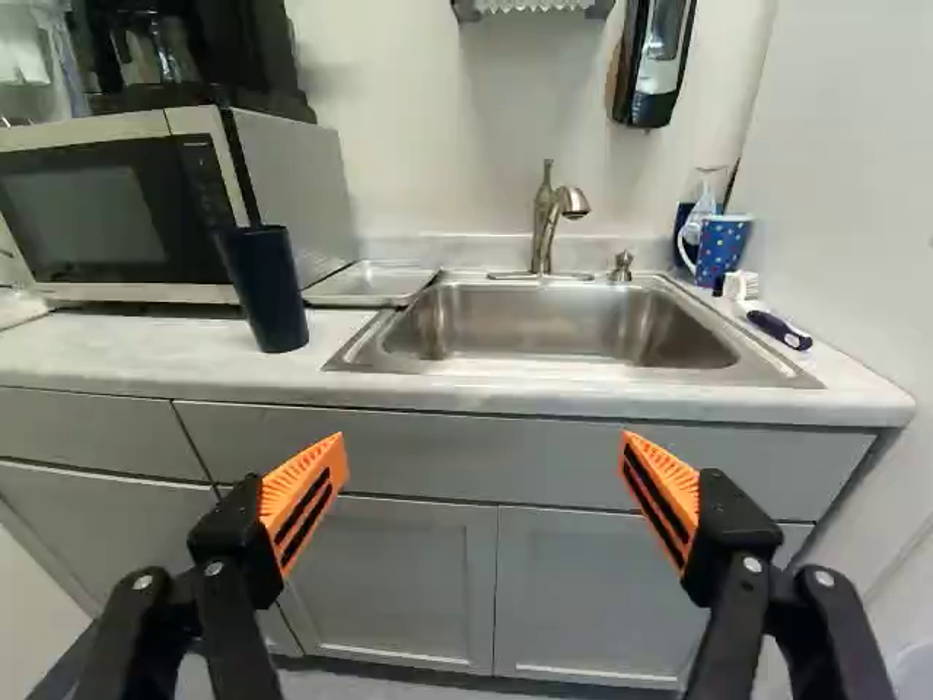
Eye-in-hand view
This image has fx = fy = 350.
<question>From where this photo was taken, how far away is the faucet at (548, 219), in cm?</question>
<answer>73.3</answer>
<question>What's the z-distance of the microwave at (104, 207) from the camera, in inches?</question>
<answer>21.2</answer>
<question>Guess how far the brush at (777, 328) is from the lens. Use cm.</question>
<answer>51.8</answer>
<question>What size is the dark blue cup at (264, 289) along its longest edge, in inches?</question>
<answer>6.7</answer>
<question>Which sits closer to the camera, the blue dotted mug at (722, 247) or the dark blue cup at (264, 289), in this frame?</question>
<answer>dark blue cup</answer>
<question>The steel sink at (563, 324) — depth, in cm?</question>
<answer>82.5</answer>
